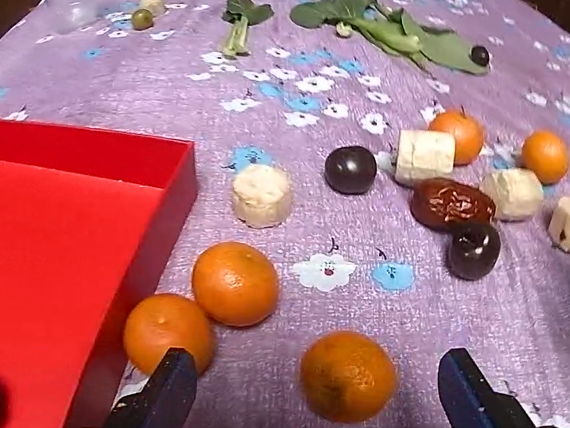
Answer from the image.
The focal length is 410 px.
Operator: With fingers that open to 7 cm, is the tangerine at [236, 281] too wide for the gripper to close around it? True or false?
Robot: false
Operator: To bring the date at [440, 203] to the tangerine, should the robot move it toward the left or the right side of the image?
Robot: left
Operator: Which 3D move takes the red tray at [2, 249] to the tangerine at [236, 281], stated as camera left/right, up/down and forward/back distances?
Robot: 13.4 cm right, 1.1 cm down, 2.0 cm back
